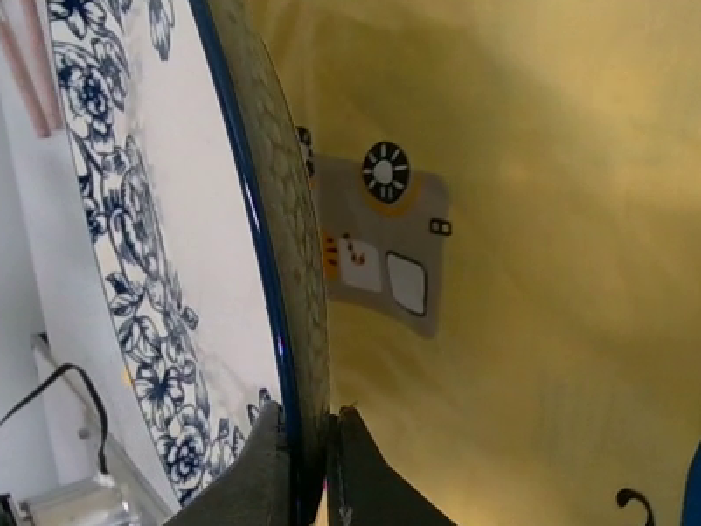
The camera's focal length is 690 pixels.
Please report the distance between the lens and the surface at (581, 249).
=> 156 mm
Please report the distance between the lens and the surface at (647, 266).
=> 144 mm
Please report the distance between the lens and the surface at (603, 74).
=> 144 mm
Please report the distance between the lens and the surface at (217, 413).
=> 221 mm
